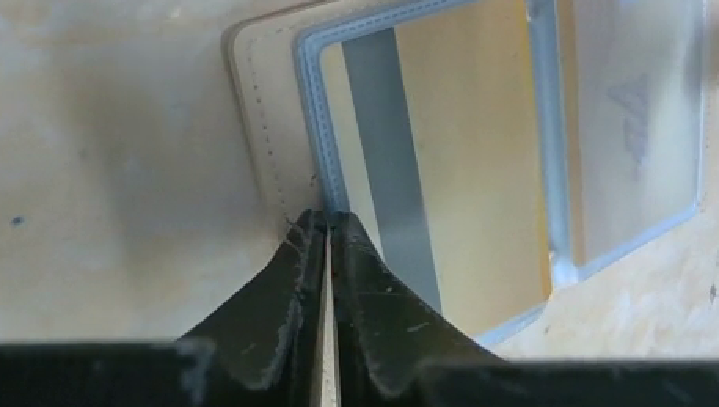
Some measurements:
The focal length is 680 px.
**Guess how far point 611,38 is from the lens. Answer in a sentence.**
In this image, the depth of point 611,38 is roughly 0.194 m.

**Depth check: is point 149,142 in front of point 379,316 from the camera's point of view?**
no

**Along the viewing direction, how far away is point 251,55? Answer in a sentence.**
The depth at point 251,55 is 0.135 m.

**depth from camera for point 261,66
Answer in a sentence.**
Point 261,66 appears at a camera distance of 0.137 m.

